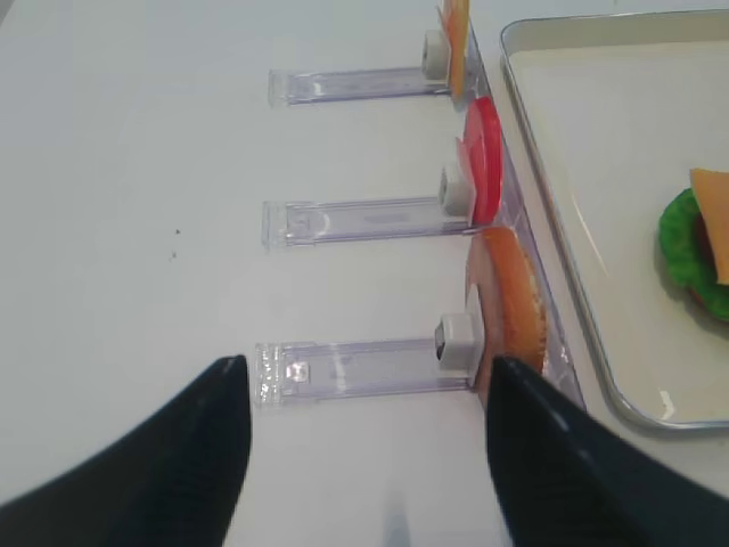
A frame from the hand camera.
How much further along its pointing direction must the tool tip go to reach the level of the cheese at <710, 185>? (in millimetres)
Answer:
roughly 231mm
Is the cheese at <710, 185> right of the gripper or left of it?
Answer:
right
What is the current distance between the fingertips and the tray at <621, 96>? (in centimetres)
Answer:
roughly 43.3cm
